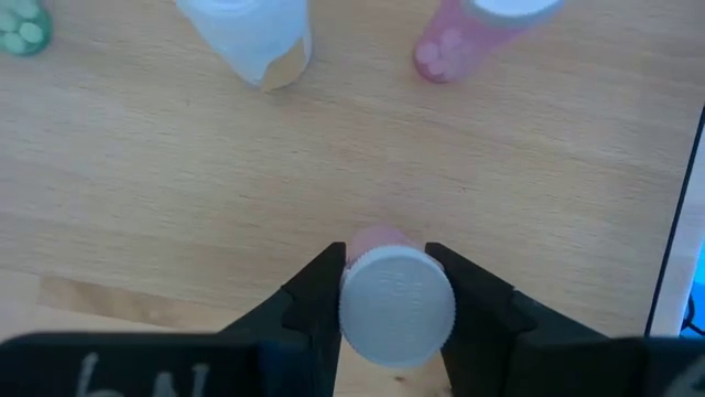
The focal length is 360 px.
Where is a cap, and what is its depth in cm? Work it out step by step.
Pixel: (398, 299)
Endpoints: (397, 246), (397, 367)
Size in pixels = 367 - 246 = 121 px
True size: about 2.6 cm
Depth = focal length * true size / size in pixels = 360 * 2.6 / 121 = 7.7 cm
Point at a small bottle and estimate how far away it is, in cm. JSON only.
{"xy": [474, 25], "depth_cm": 9.4}
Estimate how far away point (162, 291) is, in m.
0.142
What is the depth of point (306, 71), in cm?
14.0
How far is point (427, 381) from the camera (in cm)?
15.0
